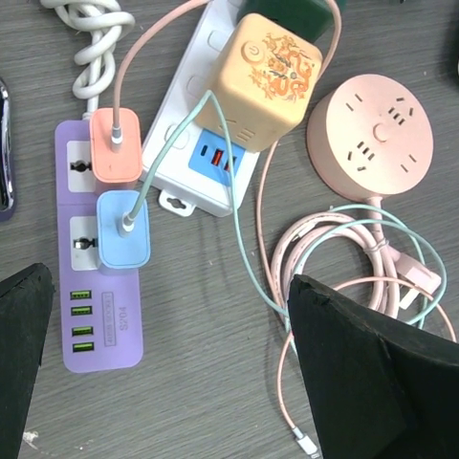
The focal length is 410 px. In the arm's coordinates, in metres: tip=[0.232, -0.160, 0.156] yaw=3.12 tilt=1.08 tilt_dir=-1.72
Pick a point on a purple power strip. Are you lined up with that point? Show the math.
Purple power strip: at (102, 329)
Where the gripper would land if it went straight down: (129, 294)
Offset right in the picture ~ -0.017 m
Offset up in the picture ~ -0.021 m
Picture right, in the arm's axes = (cos(yaw), sin(yaw)) = (cos(3.12), sin(3.12)) = (-1.000, 0.022)
Picture up, in the arm's axes = (-sin(yaw), cos(yaw)) = (-0.022, -1.000)
Move = offset right * picture right + offset up * picture up = -0.017 * (-1.000, 0.022) + (-0.021) * (-0.022, -1.000) = (0.017, 0.021) m
Goal = tip + move = (0.232, -0.160) + (0.017, 0.021) = (0.249, -0.139) m
Length of the move = sqrt(0.017**2 + 0.021**2) = 0.027 m
Lined up (within 0.02 m)? 0.027 >= 0.02, so no
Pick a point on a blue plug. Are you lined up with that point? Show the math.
Blue plug: at (124, 246)
Where the gripper would land if it went straight down: (129, 294)
Offset right in the picture ~ -0.010 m
Offset up in the picture ~ 0.024 m
Picture right, in the arm's axes = (cos(yaw), sin(yaw)) = (cos(3.12), sin(3.12)) = (-1.000, 0.022)
Picture up, in the arm's axes = (-sin(yaw), cos(yaw)) = (-0.022, -1.000)
Move = offset right * picture right + offset up * picture up = -0.010 * (-1.000, 0.022) + 0.024 * (-0.022, -1.000) = (0.009, -0.024) m
Goal = tip + move = (0.232, -0.160) + (0.009, -0.024) = (0.241, -0.184) m
Length of the move = sqrt(0.009**2 + (-0.024)**2) = 0.026 m
Lined up (within 0.02 m)? 0.026 >= 0.02, so no
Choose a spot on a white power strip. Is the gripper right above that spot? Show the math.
White power strip: at (192, 181)
Where the gripper would land if it went straight down: (129, 294)
Offset right in the picture ~ 0.040 m
Offset up in the picture ~ 0.076 m
Picture right, in the arm's axes = (cos(yaw), sin(yaw)) = (cos(3.12), sin(3.12)) = (-1.000, 0.022)
Picture up, in the arm's axes = (-sin(yaw), cos(yaw)) = (-0.022, -1.000)
Move = offset right * picture right + offset up * picture up = 0.040 * (-1.000, 0.022) + 0.076 * (-0.022, -1.000) = (-0.042, -0.075) m
Goal = tip + move = (0.232, -0.160) + (-0.042, -0.075) = (0.190, -0.235) m
Length of the move = sqrt((-0.042)**2 + (-0.075)**2) = 0.086 m
Lined up (within 0.02 m)? 0.086 >= 0.02, so no
